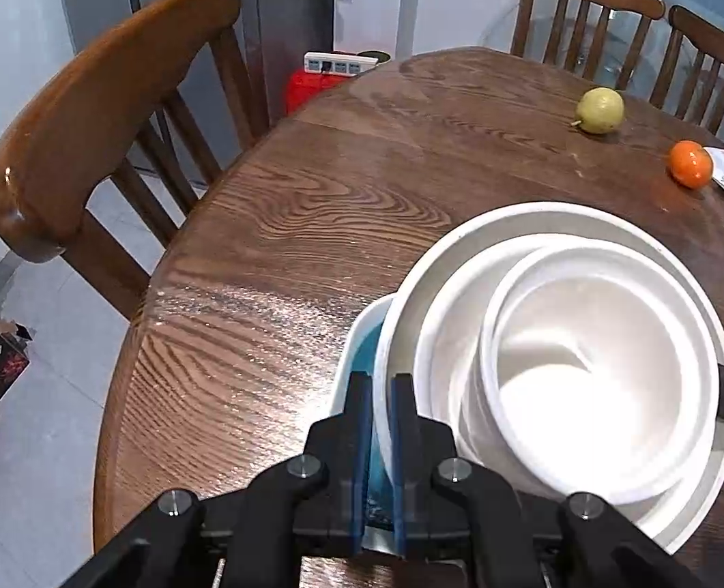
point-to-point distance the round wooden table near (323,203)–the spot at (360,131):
4.4 inches
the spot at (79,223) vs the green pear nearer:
The spot at (79,223)
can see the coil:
0
